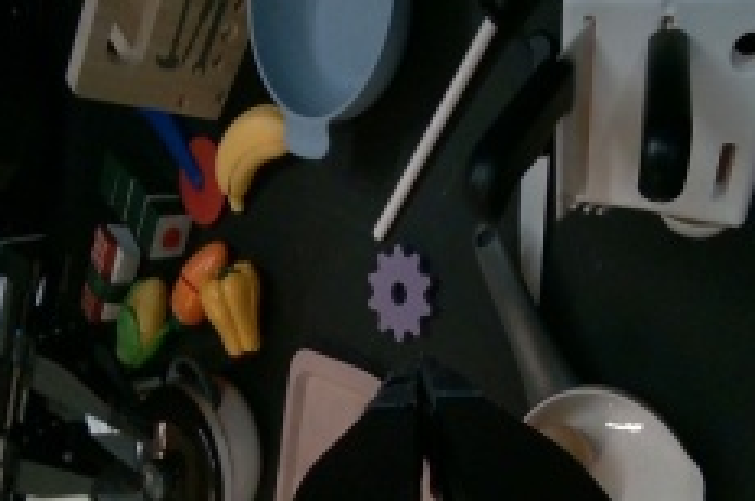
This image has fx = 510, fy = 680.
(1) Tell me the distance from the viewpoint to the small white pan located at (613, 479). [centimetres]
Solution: 31.4cm
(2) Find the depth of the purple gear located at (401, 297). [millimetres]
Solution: 374mm
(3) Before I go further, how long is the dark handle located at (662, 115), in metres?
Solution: 0.050m
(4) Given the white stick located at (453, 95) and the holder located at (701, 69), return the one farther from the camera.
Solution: The white stick
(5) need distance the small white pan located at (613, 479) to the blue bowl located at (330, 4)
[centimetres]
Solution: 30.8cm
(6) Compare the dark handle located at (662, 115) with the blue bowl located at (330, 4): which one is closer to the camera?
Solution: The dark handle
